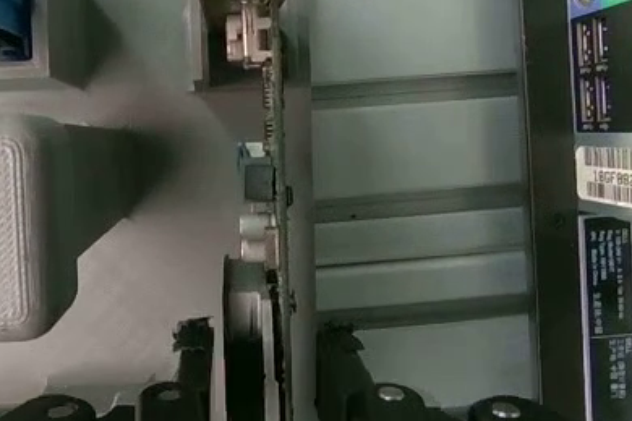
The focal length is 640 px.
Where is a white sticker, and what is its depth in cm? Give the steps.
Location: (613, 175)
Opposite edges: (614, 205), (616, 148)
Span in pixels = sqrt((616 - 614)^2 + (205 - 148)^2) = 57 px
Real span ≈ 1.7 cm
Depth = focal length * real span / span in pixels = 640 * 1.7 / 57 = 19.1 cm
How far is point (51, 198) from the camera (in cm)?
8.2
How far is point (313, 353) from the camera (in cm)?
22.3
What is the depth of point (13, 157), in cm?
7.8
